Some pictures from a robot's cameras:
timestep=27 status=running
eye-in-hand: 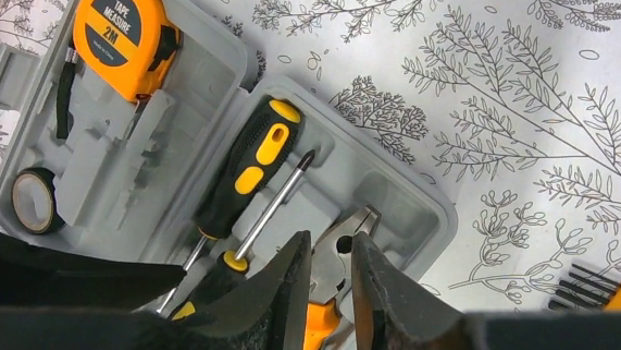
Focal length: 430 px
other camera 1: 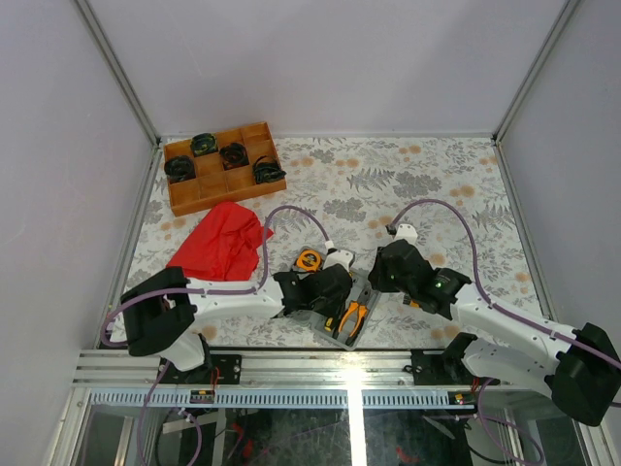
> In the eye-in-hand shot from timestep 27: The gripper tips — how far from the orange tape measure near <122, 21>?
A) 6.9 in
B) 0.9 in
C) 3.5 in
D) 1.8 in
A)
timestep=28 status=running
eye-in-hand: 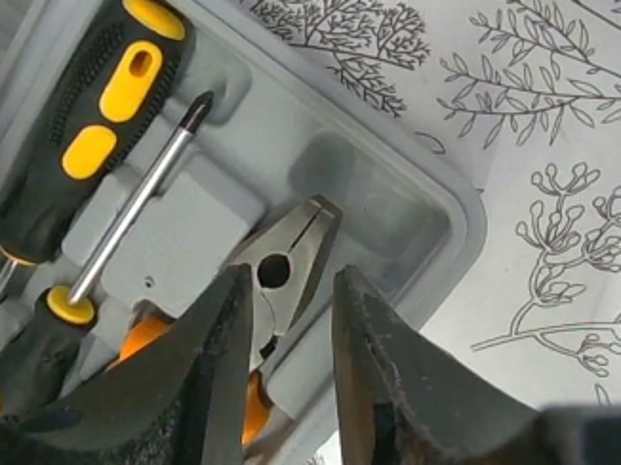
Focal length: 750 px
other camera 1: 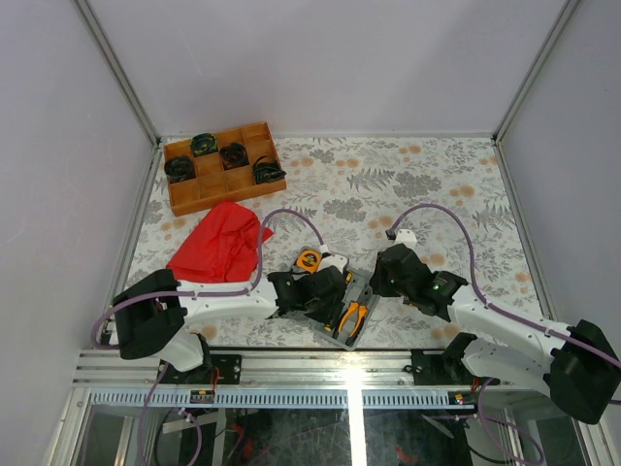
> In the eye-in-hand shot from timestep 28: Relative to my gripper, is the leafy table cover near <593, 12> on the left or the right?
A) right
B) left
A)
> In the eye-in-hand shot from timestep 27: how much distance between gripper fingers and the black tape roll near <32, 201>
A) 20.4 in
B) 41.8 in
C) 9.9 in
C)
